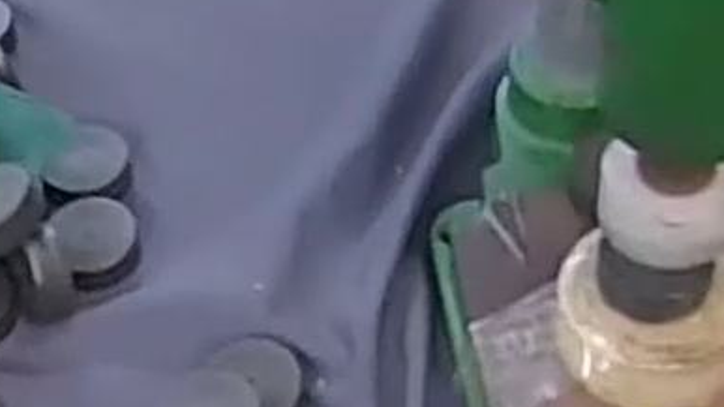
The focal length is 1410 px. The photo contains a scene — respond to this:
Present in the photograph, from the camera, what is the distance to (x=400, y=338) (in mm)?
463

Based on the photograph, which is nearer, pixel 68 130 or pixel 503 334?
pixel 503 334

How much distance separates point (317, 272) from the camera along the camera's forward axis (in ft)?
1.605

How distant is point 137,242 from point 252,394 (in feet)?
0.312

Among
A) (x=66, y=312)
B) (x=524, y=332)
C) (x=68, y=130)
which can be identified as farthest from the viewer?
(x=68, y=130)

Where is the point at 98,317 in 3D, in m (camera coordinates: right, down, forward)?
(-0.092, 0.040, 0.487)

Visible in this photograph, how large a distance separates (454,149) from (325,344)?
9.3cm

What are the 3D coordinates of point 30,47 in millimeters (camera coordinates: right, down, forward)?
(-136, -64, 578)

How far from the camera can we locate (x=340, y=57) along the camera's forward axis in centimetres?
55.5

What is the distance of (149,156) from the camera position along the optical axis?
0.538 m

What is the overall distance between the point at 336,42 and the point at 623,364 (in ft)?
0.684

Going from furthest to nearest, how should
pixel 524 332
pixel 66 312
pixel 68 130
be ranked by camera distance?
pixel 68 130, pixel 66 312, pixel 524 332

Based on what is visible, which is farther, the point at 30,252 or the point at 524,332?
the point at 30,252

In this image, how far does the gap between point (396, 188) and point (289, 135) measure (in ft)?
0.169

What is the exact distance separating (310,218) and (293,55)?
87 millimetres

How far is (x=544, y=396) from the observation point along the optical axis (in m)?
0.412

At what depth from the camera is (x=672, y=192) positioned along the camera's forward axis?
0.378 meters

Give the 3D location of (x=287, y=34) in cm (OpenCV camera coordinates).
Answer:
(-3.0, -6.8, 56.9)

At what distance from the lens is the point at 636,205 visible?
379 mm

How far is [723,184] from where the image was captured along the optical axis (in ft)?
1.247

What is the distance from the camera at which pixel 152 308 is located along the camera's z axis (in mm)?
487

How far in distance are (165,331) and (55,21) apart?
174mm
